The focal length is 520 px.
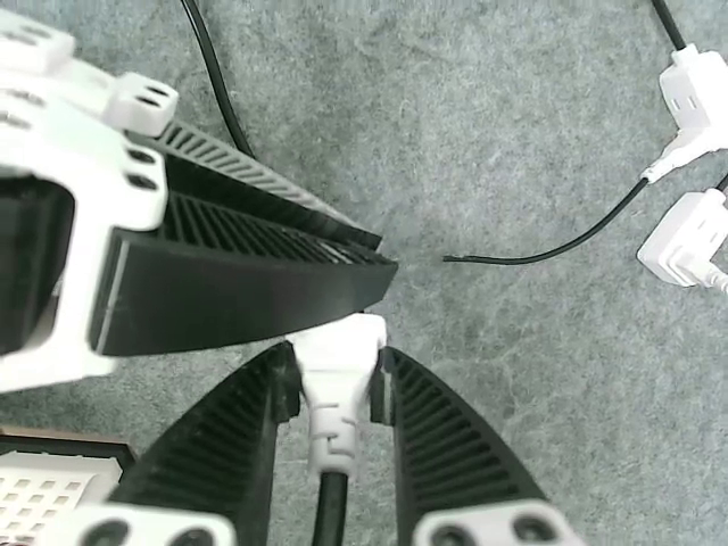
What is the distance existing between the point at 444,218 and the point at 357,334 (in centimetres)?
16.0

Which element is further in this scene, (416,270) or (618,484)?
(618,484)

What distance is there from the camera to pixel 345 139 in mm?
274

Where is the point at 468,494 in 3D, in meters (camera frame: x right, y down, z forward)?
(0.018, 0.036, 0.084)

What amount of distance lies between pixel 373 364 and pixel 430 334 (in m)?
0.160

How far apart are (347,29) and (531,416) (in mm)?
244

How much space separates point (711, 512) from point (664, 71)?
12.28 inches

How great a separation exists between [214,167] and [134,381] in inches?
6.97

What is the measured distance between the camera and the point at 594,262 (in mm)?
308

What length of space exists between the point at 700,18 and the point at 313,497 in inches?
14.43

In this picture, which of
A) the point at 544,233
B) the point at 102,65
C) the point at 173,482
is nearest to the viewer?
the point at 173,482

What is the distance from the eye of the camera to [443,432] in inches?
3.91

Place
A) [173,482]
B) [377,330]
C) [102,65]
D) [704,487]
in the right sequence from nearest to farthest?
[173,482] < [377,330] < [102,65] < [704,487]

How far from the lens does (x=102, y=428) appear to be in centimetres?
26.1

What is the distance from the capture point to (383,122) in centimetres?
27.7

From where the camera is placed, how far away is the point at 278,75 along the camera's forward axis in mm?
261

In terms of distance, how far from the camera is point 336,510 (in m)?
0.112

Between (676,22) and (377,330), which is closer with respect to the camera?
(377,330)

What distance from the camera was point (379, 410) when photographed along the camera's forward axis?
0.414 ft

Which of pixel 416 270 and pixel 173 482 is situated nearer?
pixel 173 482

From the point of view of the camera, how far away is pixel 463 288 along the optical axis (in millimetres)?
287

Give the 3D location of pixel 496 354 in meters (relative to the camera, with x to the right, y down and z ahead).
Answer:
(0.079, 0.048, 0.299)

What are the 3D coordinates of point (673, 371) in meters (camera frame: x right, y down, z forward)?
(0.206, 0.065, 0.341)
